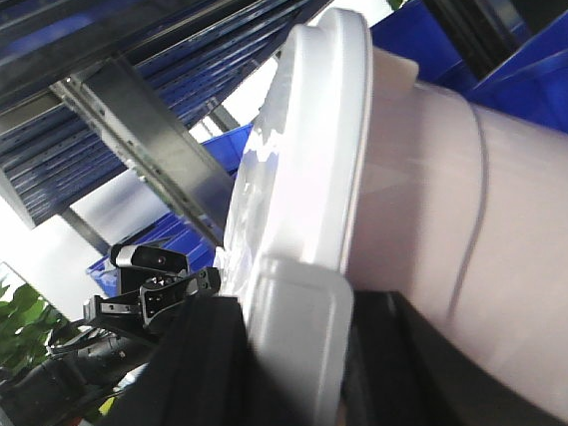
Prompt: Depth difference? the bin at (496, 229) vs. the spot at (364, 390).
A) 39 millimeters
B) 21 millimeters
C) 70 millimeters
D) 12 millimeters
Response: A) 39 millimeters

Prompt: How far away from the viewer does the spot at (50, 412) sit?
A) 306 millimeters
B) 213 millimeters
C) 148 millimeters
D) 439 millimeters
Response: D) 439 millimeters

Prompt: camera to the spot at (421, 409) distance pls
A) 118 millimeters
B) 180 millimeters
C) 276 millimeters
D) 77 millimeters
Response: D) 77 millimeters

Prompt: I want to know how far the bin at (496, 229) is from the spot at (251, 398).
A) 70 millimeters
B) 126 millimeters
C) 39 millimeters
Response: A) 70 millimeters

